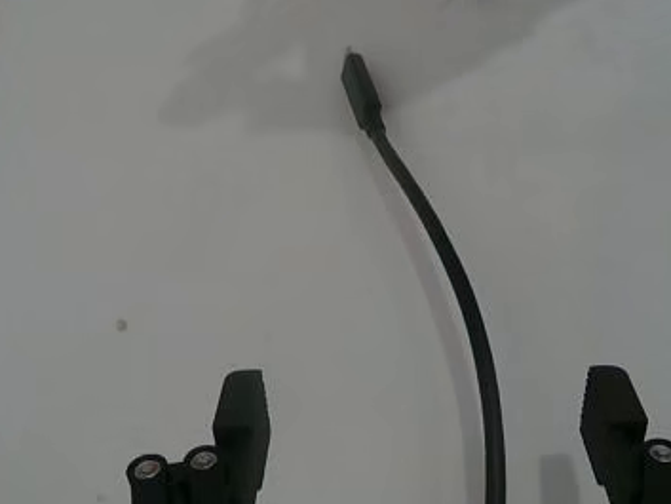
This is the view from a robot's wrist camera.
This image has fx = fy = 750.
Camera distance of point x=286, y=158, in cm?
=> Roughly 28.4 cm from the viewpoint.
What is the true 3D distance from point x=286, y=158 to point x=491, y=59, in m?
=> Best guess: 0.082 m.
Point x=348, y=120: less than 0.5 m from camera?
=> yes
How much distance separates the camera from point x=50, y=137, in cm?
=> 36.1 cm from the camera.
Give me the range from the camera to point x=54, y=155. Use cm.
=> It's 35.3 cm away.
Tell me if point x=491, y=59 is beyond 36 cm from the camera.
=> no
